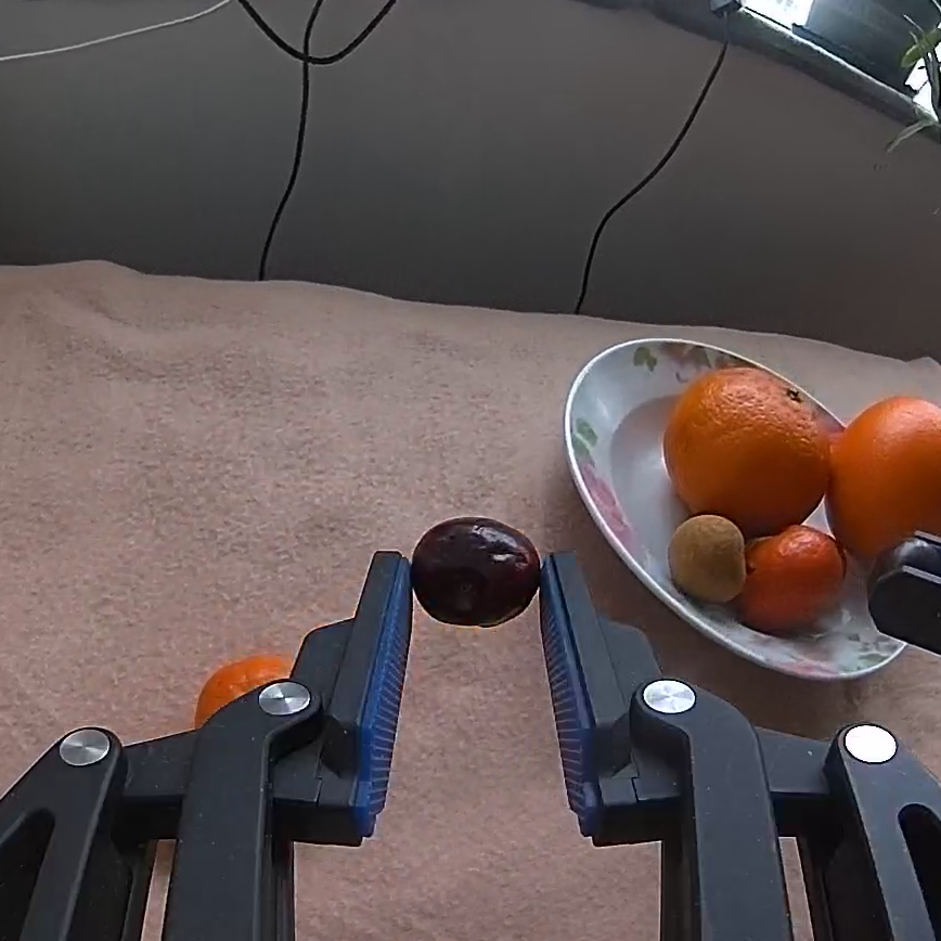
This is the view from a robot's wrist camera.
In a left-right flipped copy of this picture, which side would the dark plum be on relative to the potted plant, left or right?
Right.

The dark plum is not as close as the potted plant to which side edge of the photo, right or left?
Right.

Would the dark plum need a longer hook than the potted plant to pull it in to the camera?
No.

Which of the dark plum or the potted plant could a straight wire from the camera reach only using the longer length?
The potted plant.

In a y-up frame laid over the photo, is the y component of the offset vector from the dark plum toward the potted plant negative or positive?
Positive.

